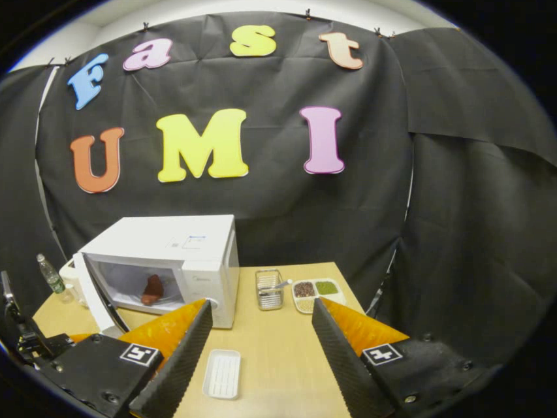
the metal basket at column 268, row 287 depth value	597mm.
the microwave at column 192, row 245 z distance from camera	456mm.
measured distance pixel column 247, row 121 to pixel column 315, row 120	264mm.
additional distance pixel column 382, row 239 beyond pixel column 315, row 120	183mm.
range to the empty white tray at column 222, row 373	304mm.
foreground pick, pixel column 159, row 81 vs pixel column 119, row 284	Pixel column 119, row 284.
farthest of pixel column 247, row 121 and pixel column 308, row 314	Pixel column 247, row 121.
